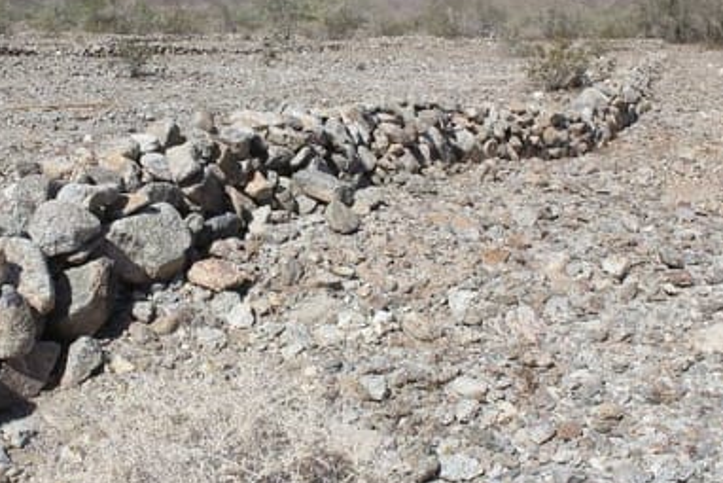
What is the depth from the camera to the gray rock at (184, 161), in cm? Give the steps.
Opposite edges: (176, 145), (188, 183)
Physical size across the line of sight ≈ 21.8 cm
Apparent size = sqrt((188 - 176)^2 + (183 - 145)^2) = 40 px
Focal length ≈ 900 px
Depth = focal length * physical size / apparent size = 900 * 21.8 / 40 = 490.5 cm
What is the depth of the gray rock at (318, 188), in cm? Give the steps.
Opposite edges: (291, 176), (352, 197)
Physical size across the line of sight ≈ 39.1 cm
Apparent size = sqrt((352 - 291)^2 + (197 - 176)^2) = 65 px
Depth = focal length * physical size / apparent size = 900 * 39.1 / 65 = 541.4 cm
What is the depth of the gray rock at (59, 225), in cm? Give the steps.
Opposite edges: (26, 228), (102, 228)
Physical size across the line of sight ≈ 33.6 cm
Apparent size = 102 - 26 = 76 px
Depth = focal length * physical size / apparent size = 900 * 33.6 / 76 = 397.9 cm
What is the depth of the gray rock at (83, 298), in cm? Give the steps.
Opposite edges: (91, 260), (91, 336)
Physical size across the line of sight ≈ 33.4 cm
Apparent size = 336 - 260 = 76 px
Depth = focal length * physical size / apparent size = 900 * 33.4 / 76 = 395.5 cm
